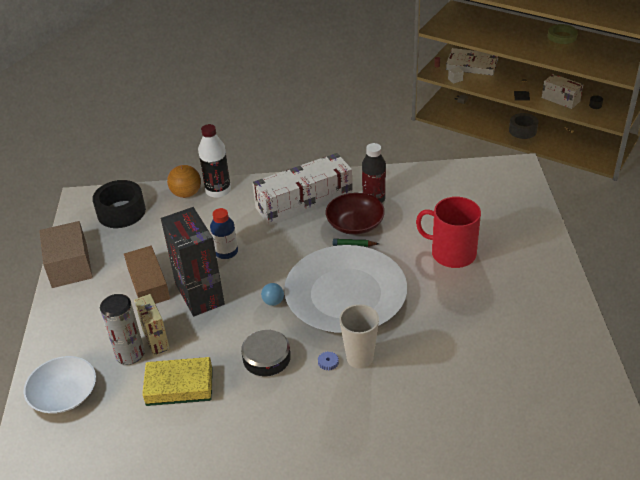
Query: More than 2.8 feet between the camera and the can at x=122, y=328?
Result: yes
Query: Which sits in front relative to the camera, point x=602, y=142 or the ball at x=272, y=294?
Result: the ball at x=272, y=294
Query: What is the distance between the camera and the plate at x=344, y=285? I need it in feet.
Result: ~5.4 feet
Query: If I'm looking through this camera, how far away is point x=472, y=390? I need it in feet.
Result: ~4.8 feet
